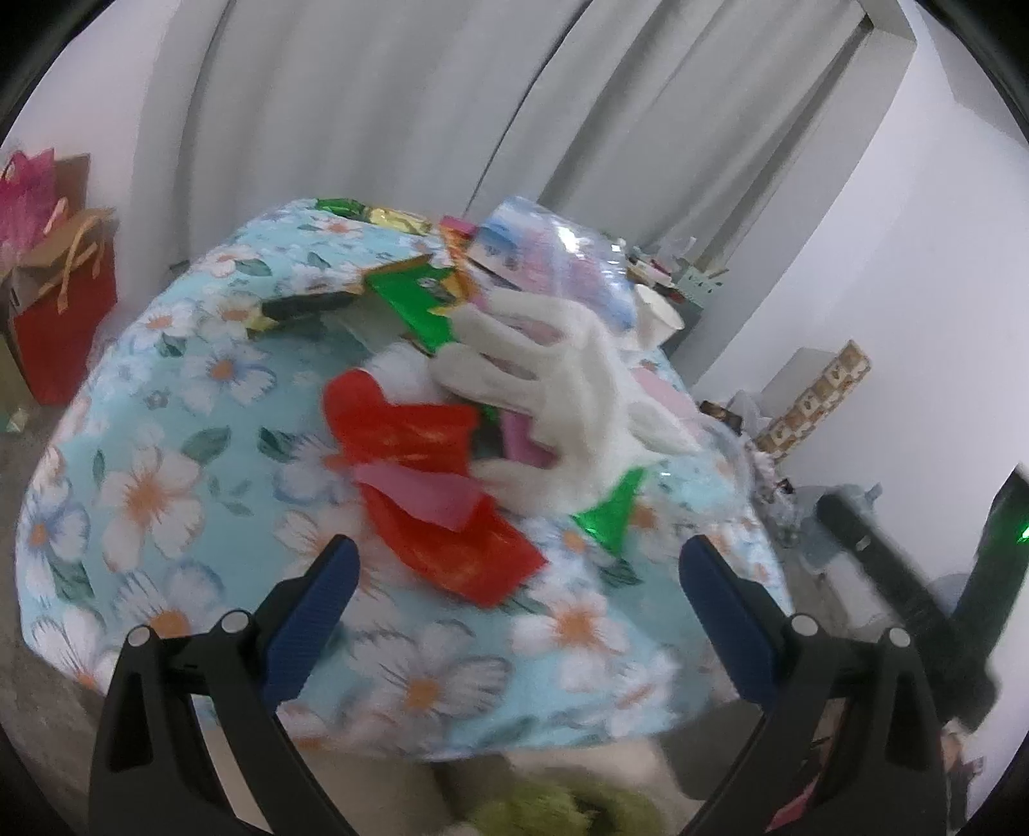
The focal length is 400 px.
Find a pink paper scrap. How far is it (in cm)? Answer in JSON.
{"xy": [425, 499], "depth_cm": 17.8}
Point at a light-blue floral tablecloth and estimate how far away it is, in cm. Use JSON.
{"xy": [193, 451], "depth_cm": 15.4}
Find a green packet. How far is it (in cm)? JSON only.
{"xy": [418, 303], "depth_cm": 21.0}
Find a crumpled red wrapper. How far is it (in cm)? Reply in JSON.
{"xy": [418, 451], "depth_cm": 18.9}
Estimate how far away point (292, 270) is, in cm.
28.9
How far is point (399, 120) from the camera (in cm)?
76.7
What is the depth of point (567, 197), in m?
1.089
